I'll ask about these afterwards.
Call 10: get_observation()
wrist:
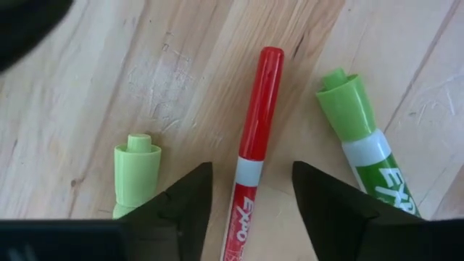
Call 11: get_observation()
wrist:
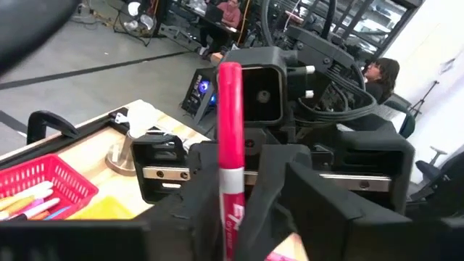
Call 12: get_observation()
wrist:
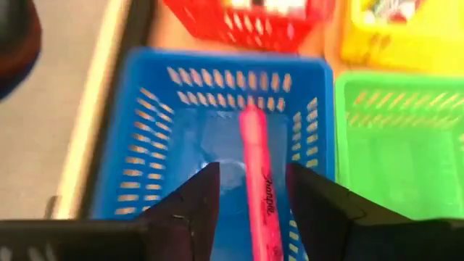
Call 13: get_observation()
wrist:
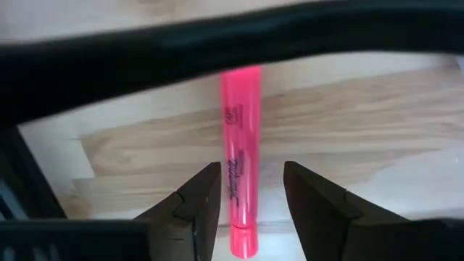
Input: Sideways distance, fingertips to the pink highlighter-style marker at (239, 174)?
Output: 0.7cm to the left
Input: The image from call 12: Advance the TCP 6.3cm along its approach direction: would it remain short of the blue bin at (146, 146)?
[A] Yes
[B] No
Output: B
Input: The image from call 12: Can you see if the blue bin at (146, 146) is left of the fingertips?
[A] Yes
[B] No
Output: A
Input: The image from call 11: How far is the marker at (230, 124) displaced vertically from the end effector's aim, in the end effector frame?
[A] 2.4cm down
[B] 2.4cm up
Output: B
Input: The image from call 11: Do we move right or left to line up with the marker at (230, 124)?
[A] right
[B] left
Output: B
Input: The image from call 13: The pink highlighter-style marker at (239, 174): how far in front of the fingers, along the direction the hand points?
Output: 0.6cm
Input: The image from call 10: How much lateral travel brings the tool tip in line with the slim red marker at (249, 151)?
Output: 0.3cm to the left
